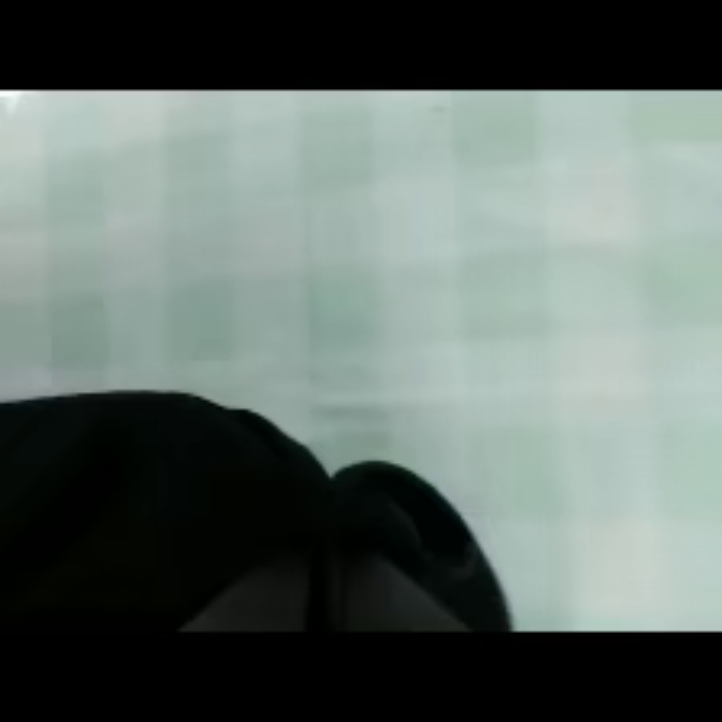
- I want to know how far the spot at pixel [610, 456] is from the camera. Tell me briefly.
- Somewhere near 34.2cm.
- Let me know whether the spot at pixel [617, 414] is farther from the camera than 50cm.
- No.
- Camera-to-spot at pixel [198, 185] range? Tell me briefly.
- About 42.6cm from the camera.
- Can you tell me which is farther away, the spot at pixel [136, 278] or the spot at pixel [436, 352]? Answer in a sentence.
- That would be the spot at pixel [136, 278].
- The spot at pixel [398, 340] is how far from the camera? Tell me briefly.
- Somewhere near 38.4cm.
